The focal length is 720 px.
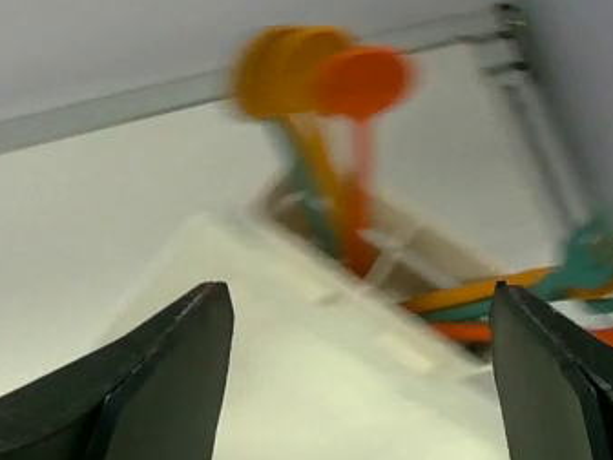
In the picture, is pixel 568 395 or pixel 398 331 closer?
pixel 568 395

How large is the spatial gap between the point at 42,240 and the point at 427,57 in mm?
293

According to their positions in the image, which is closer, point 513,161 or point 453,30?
point 513,161

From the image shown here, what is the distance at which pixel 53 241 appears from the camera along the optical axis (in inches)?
18.79

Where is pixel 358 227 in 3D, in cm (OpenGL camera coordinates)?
(2.5, 0.1, -34.2)

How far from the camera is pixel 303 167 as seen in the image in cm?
32.3

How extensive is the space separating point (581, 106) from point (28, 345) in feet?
1.319

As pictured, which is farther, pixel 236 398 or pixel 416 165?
pixel 416 165

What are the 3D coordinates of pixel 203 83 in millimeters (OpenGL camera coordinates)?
(-74, 107, -526)

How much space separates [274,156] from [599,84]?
22.5cm

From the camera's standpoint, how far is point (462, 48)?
0.517 meters

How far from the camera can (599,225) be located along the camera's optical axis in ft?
0.879

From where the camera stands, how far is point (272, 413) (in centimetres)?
42.4

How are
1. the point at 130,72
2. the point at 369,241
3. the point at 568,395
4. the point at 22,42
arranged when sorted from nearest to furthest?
the point at 568,395
the point at 369,241
the point at 22,42
the point at 130,72

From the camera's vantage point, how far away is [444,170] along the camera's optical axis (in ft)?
1.577

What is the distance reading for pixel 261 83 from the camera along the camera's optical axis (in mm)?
282

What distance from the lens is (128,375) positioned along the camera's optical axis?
9.6 cm

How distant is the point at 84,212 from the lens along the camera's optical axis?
48.4 centimetres

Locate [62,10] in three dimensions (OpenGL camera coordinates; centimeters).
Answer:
(-14.9, 13.5, -44.6)

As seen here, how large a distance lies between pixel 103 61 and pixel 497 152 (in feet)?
0.907

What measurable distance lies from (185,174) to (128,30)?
0.101 m

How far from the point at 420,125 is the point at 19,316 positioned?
0.947 ft

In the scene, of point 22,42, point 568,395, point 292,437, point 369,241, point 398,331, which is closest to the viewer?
point 568,395
